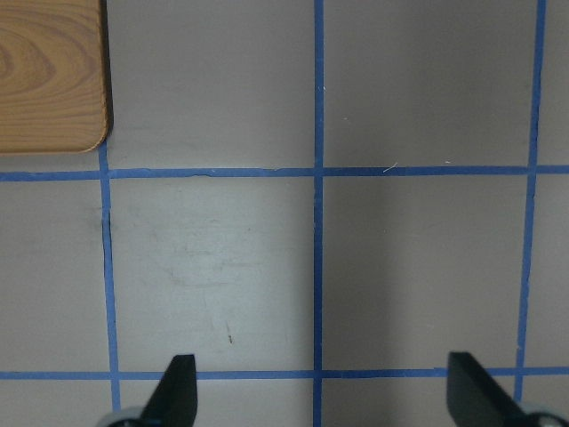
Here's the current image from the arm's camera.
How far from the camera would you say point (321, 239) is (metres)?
Around 0.472 metres

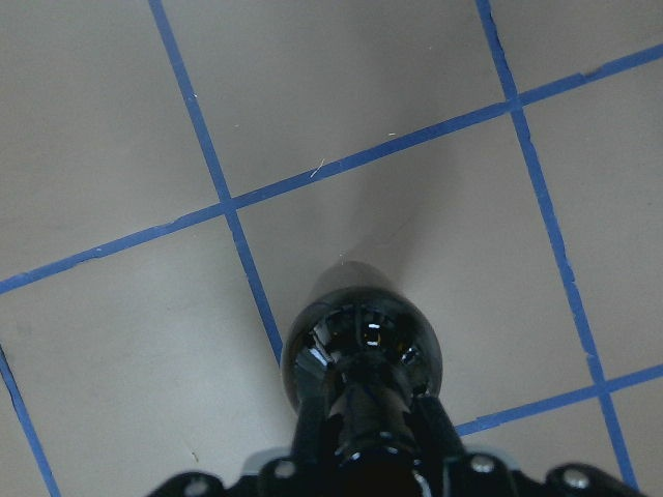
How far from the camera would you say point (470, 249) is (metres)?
Around 0.385 metres

